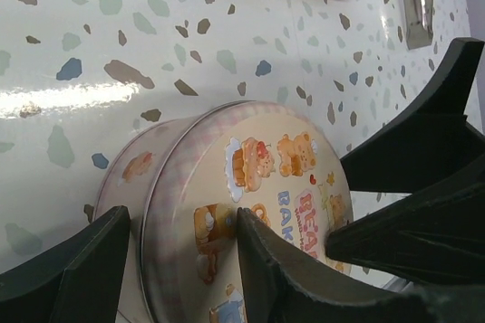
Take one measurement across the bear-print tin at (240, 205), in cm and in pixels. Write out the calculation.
Real size ~ 13.7 cm
Endpoints: (128, 320), (315, 129)
Size in the image = sqrt((315 - 128)**2 + (320 - 129)**2) = 267 px
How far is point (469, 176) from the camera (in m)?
0.14
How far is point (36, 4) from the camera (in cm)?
17.2
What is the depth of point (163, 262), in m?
0.13
